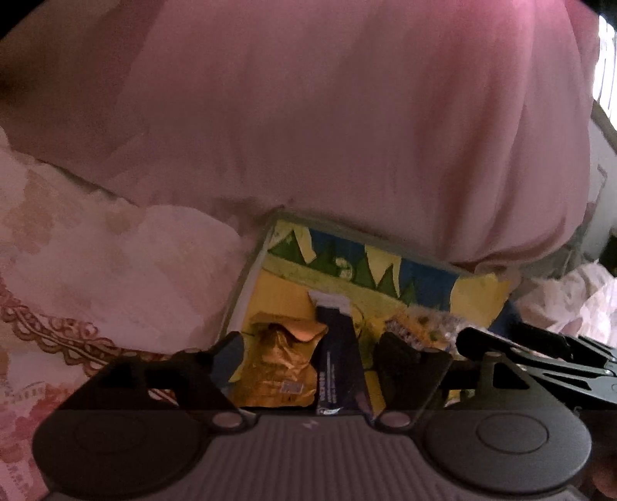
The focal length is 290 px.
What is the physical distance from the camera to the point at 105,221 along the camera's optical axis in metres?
0.250

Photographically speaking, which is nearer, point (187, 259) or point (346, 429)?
point (346, 429)

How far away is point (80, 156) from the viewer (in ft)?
1.112

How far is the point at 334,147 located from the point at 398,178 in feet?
0.321

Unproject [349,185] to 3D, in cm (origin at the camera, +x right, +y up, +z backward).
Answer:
(5.1, 11.8, -39.1)

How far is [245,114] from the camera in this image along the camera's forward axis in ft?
1.087

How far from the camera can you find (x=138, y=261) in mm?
228

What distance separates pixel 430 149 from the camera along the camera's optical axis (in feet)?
1.112

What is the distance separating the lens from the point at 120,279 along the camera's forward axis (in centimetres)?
20.8

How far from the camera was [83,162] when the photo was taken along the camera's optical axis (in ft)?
1.129

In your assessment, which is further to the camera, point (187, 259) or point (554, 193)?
point (554, 193)

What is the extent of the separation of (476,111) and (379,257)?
0.788 feet

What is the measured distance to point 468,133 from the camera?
31.1 centimetres

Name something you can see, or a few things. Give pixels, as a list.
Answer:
- crinkled orange foil packet [278, 374]

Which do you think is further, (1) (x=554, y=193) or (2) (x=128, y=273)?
(1) (x=554, y=193)

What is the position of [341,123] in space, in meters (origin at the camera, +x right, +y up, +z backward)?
(0.037, 0.189, -0.340)

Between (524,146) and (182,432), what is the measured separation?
1.486 ft

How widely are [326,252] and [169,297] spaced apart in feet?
0.591
